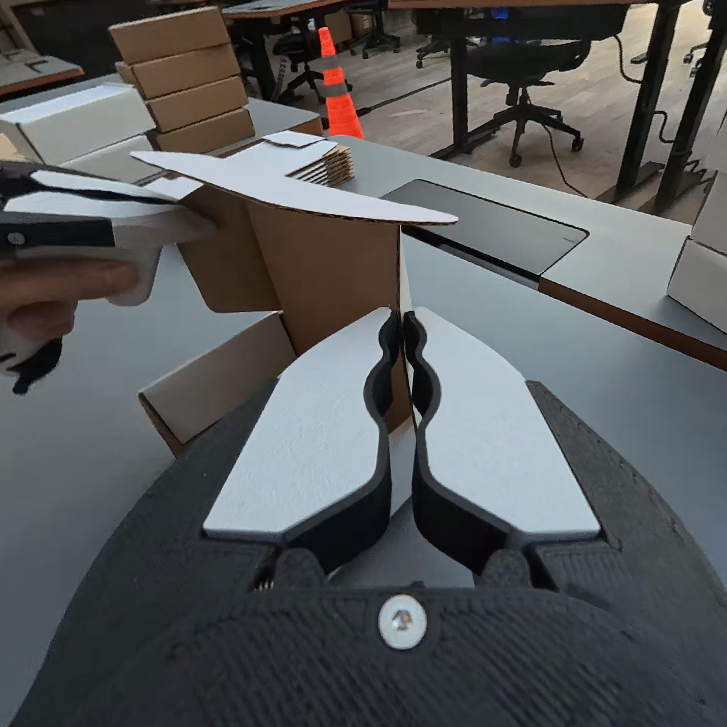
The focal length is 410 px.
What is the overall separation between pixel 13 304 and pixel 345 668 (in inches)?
9.94

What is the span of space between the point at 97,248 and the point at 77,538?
0.18 meters

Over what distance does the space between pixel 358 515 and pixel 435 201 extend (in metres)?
0.49

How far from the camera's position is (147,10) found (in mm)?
4924

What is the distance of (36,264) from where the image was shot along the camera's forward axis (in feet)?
0.72

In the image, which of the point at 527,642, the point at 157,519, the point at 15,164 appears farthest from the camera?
the point at 15,164

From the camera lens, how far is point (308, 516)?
2.71 inches

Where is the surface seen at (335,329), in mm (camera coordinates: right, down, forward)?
(-14, -21, 235)

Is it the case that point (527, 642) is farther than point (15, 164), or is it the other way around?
point (15, 164)

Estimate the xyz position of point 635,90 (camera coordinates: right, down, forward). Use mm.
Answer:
(1925, -1927, 2574)

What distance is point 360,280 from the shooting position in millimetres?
185

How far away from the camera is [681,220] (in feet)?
4.94

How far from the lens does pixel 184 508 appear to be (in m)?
0.07

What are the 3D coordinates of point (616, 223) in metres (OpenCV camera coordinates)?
(0.265, -0.147, 0.393)

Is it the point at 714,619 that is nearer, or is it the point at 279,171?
the point at 714,619

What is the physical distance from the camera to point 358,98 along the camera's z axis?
359.7 centimetres

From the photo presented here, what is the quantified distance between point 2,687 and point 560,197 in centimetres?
58.0

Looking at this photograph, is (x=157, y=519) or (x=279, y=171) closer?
(x=157, y=519)

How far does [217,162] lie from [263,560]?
0.658ft

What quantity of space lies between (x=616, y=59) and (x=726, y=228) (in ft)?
14.01

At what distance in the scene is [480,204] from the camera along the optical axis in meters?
0.47

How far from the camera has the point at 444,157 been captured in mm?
2329

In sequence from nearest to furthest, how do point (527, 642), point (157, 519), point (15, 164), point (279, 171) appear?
point (527, 642), point (157, 519), point (15, 164), point (279, 171)
